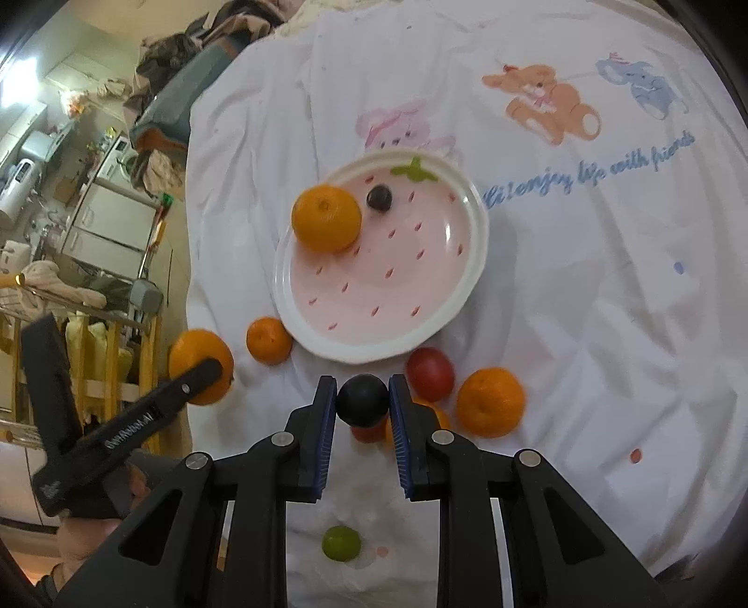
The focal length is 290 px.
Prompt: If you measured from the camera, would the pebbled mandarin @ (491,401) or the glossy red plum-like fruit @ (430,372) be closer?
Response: the pebbled mandarin

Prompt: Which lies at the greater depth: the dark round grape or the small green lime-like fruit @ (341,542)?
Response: the dark round grape

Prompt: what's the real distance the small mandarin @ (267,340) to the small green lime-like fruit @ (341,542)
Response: about 179 mm

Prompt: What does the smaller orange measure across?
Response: about 62 mm

